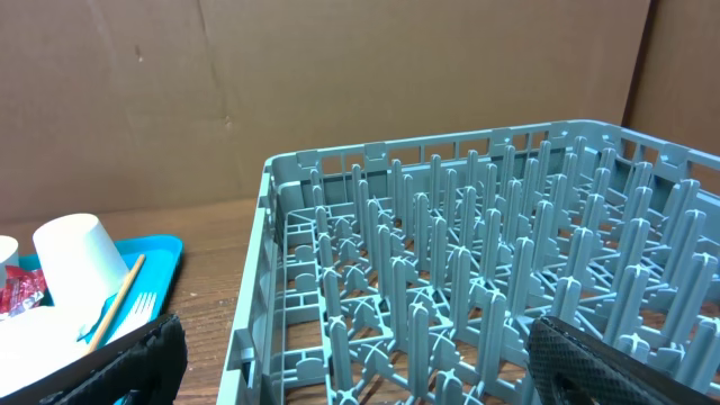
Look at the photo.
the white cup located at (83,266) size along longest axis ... 11.1 centimetres
